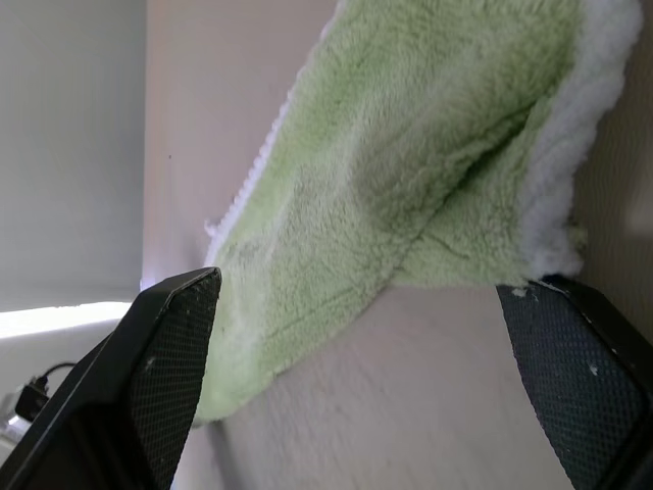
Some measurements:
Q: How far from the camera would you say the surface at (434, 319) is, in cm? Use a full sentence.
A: The z-distance from the camera to the surface at (434, 319) is 10.1 centimeters.
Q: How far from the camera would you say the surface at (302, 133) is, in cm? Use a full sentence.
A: The z-distance from the camera to the surface at (302, 133) is 15.2 centimeters.
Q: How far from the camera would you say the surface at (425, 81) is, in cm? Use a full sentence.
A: The z-distance from the camera to the surface at (425, 81) is 9.2 centimeters.
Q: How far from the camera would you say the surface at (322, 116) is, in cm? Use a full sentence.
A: The z-distance from the camera to the surface at (322, 116) is 14.0 centimeters.
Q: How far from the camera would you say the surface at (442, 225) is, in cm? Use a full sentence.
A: The z-distance from the camera to the surface at (442, 225) is 8.6 centimeters.
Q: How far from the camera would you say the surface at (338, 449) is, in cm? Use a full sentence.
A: The z-distance from the camera to the surface at (338, 449) is 15.8 centimeters.
